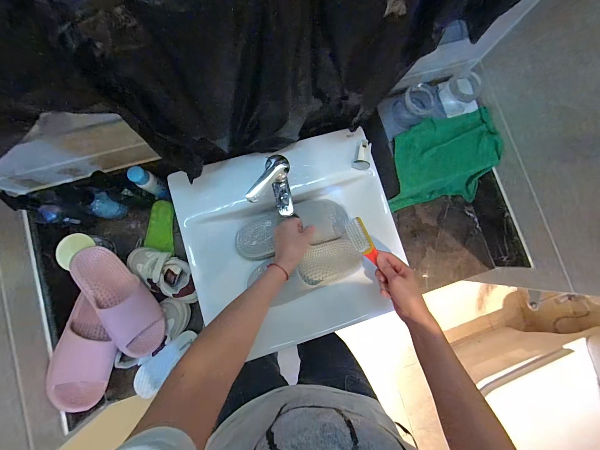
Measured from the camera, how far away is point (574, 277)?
1.800 feet

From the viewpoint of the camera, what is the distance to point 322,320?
56.9cm

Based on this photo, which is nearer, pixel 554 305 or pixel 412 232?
pixel 412 232

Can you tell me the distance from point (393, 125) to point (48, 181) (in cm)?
72.5

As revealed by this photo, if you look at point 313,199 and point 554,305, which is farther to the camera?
point 554,305

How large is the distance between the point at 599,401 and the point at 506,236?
2.685 ft

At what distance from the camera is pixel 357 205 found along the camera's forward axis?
614 millimetres

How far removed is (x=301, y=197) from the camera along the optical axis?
0.607 m

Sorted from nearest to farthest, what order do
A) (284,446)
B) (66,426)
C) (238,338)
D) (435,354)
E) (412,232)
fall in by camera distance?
1. (284,446)
2. (238,338)
3. (435,354)
4. (66,426)
5. (412,232)

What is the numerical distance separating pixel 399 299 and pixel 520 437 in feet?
4.181

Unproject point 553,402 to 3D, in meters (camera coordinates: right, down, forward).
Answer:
(0.969, 0.679, 1.015)

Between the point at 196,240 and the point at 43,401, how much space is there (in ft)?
1.248

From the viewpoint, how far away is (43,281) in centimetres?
54.0

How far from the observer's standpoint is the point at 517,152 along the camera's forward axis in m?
0.589

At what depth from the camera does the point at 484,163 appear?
634mm

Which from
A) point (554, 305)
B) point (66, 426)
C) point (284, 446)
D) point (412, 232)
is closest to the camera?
point (284, 446)

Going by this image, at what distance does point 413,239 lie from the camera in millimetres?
716

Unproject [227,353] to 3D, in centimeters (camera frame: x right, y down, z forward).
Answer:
(-9.4, 16.5, 34.2)

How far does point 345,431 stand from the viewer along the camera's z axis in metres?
0.248

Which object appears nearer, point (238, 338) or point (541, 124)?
point (238, 338)

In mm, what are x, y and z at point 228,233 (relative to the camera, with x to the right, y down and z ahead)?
(-158, 19, 583)

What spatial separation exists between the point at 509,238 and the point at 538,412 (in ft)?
3.037

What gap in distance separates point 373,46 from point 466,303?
56.14 inches
